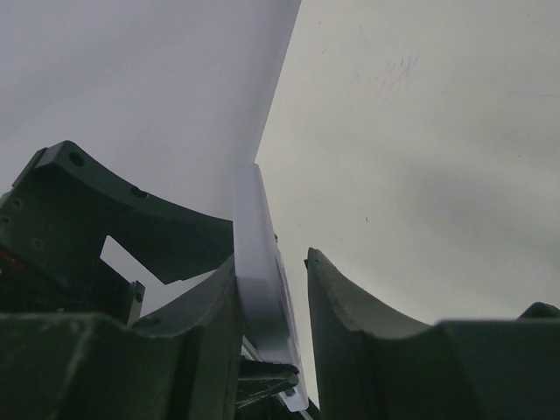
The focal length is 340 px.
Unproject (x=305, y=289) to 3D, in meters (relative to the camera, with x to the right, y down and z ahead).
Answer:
(0.038, 0.113, 0.520)

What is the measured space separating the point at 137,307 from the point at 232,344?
0.411ft

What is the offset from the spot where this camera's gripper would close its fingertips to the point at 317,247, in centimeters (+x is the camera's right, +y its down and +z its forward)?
(5.5, 3.1, 36.2)

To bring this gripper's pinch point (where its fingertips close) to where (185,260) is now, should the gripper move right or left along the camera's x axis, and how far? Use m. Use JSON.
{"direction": "left", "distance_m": 0.056}

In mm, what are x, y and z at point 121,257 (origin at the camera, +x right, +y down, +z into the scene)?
(-308, 83, 655)

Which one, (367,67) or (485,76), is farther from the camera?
(367,67)

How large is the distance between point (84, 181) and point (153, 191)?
0.516 meters

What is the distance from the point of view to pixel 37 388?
3.0 cm

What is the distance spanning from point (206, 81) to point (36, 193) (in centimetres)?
55.1

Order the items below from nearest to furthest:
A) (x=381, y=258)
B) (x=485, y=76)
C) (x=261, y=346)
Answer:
(x=261, y=346), (x=485, y=76), (x=381, y=258)

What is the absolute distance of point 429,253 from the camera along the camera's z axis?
0.378 m

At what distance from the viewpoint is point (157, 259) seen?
20.1cm

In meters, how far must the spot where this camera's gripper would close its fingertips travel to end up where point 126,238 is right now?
0.091

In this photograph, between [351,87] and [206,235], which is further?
[351,87]

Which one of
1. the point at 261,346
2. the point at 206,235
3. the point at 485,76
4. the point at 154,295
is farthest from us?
the point at 154,295

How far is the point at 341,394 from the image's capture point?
6.5 centimetres

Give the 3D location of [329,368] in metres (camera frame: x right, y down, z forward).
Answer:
(0.010, 0.033, 0.074)

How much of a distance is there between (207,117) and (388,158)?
385 mm

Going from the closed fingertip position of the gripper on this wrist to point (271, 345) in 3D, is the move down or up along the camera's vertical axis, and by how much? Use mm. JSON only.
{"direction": "down", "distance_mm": 32}

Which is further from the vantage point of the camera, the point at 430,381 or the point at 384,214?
the point at 384,214

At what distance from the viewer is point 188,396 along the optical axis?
0.058 meters

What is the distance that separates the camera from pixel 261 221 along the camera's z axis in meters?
0.124

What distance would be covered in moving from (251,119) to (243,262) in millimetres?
643

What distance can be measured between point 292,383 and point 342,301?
0.256 feet

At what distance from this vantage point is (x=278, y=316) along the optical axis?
11.6 centimetres

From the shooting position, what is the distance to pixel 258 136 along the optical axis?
2.444ft

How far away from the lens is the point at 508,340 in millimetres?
33
